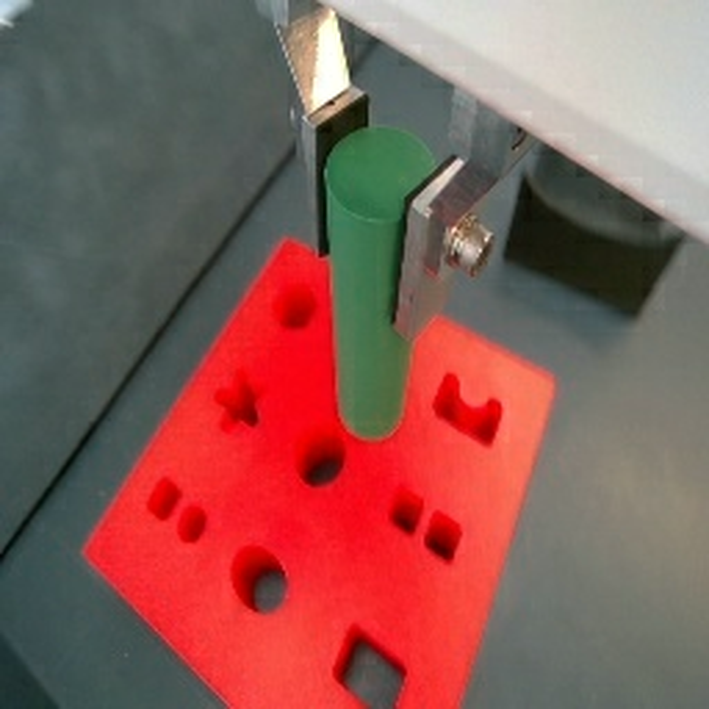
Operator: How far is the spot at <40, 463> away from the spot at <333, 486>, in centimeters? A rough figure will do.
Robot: 24
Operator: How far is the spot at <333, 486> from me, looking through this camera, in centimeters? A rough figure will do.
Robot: 28
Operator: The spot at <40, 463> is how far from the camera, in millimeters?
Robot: 338
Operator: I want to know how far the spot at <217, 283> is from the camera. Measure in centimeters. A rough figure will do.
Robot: 43
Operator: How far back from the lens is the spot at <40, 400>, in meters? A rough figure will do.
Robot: 0.34
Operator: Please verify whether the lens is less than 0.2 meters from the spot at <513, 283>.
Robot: no
